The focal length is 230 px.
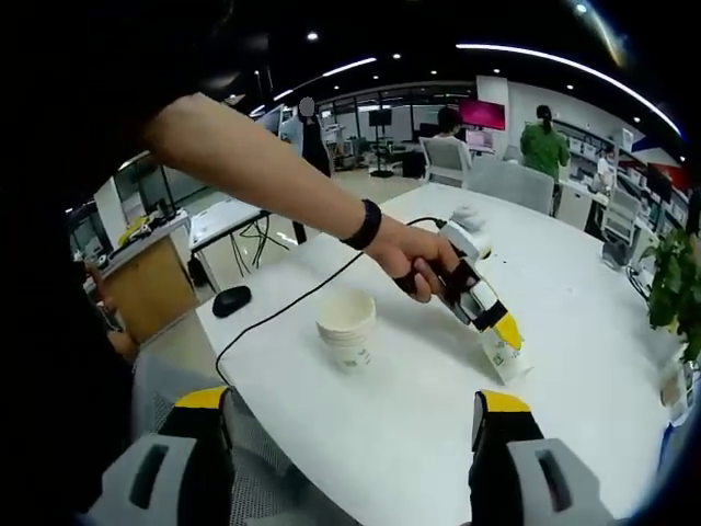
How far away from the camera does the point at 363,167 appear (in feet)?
15.288

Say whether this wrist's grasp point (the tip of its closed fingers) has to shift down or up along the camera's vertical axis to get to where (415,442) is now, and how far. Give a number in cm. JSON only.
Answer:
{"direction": "down", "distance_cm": 14.4}

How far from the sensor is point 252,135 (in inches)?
6.69

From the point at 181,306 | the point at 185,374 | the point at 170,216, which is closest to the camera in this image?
the point at 185,374

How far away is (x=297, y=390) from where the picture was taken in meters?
0.301

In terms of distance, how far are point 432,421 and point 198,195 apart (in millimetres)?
6218

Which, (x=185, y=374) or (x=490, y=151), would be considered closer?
(x=185, y=374)

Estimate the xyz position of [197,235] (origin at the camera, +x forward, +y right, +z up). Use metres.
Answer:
(0.475, -0.381, 0.109)

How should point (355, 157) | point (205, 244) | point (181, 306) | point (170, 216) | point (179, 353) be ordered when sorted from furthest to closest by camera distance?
1. point (355, 157)
2. point (181, 306)
3. point (170, 216)
4. point (179, 353)
5. point (205, 244)

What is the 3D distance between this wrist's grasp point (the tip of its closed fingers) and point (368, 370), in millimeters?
207

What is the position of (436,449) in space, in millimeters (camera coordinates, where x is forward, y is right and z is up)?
(209, 104, -207)

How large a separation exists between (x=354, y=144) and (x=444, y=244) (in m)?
5.254

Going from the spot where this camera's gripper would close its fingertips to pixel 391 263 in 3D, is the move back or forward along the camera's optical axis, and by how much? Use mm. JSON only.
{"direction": "forward", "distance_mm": 144}

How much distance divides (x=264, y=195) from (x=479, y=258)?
26.7 cm

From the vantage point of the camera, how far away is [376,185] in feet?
11.318

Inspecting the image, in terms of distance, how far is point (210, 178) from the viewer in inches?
6.89

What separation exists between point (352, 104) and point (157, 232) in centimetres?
523.7

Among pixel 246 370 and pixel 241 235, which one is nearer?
pixel 246 370

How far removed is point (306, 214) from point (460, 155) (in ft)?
5.790

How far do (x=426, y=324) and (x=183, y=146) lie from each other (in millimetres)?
417

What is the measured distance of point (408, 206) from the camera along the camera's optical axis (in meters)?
0.822

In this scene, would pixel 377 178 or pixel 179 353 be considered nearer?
pixel 179 353

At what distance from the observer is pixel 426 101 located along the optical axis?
11.734 ft

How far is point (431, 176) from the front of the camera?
5.794 feet

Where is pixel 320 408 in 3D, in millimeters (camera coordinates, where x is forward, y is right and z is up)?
(276, -41, -176)

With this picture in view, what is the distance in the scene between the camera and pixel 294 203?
21.1 cm

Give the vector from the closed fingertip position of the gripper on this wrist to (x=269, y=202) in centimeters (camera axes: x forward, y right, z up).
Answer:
(7.8, -9.0, 13.0)
